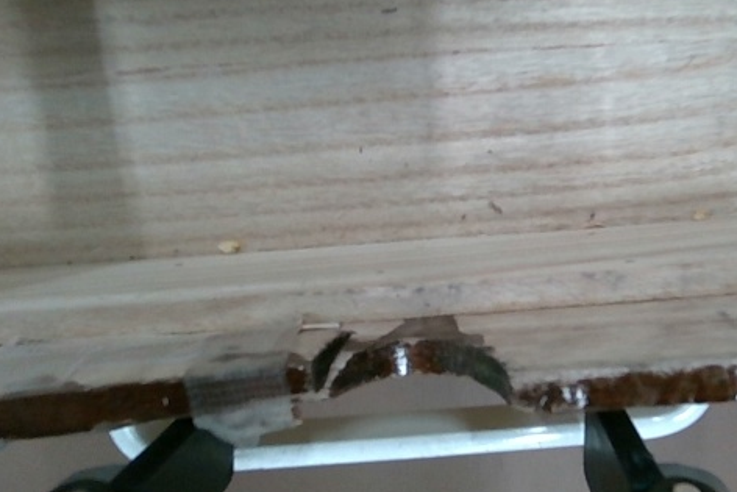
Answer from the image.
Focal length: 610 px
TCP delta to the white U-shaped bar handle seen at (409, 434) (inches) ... 0.0 right, 0.3 down, 0.4 forward
